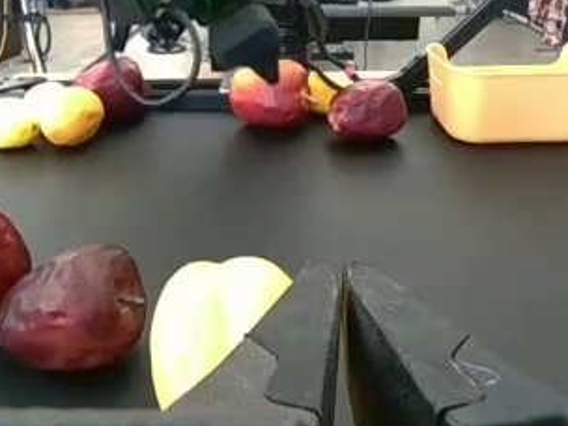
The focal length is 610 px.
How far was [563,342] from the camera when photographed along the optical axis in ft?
1.170

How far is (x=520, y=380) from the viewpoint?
0.065 meters

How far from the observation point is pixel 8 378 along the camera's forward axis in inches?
13.03

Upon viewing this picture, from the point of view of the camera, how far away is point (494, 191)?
20.96 inches

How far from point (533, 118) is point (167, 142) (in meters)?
0.378

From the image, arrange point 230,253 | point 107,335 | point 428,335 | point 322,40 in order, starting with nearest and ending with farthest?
point 428,335, point 107,335, point 230,253, point 322,40

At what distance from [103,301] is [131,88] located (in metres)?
0.410

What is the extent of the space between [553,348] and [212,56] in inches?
13.89

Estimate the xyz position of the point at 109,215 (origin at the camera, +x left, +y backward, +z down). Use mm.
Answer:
(143, -496, 2)

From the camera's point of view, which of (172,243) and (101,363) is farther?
(172,243)

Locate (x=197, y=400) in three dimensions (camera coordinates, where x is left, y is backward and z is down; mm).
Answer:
(9, -61, 19)

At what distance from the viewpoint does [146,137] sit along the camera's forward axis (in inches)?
25.69

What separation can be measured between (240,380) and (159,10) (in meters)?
0.506

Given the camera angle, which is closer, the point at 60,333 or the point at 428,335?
the point at 428,335

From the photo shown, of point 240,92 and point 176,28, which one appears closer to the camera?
point 176,28

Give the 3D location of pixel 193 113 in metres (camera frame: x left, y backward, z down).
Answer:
(0.109, -0.722, -0.121)

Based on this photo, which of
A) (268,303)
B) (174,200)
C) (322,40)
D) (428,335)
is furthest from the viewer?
(322,40)

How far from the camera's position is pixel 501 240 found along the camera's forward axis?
0.461 metres

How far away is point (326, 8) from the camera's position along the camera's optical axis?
1.048 metres

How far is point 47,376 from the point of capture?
0.332m

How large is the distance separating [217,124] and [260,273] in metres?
0.425

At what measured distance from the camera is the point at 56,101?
24.39 inches

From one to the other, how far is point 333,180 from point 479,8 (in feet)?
1.049
